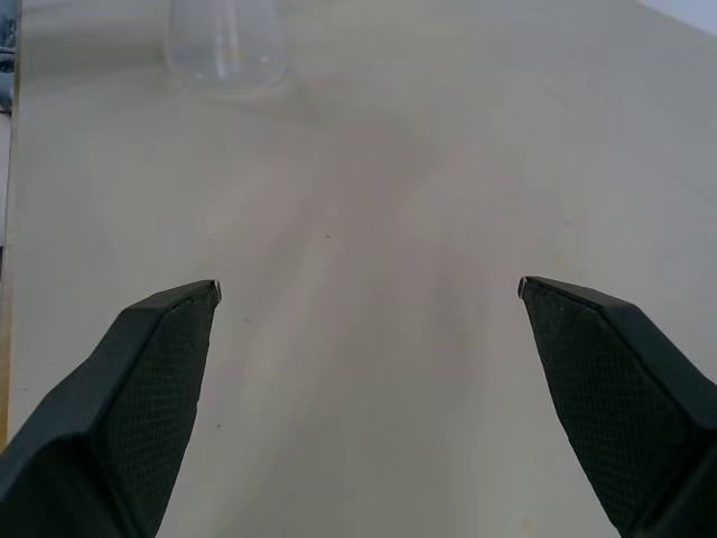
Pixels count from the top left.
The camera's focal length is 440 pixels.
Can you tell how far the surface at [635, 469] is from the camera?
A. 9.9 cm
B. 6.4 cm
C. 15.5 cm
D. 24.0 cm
B
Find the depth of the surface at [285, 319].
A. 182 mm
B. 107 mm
A
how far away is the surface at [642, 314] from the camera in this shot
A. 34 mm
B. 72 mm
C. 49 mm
B
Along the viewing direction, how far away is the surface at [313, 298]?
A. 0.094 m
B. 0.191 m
B
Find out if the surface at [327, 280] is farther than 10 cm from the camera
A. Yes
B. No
A
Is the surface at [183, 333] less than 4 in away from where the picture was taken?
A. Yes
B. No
A
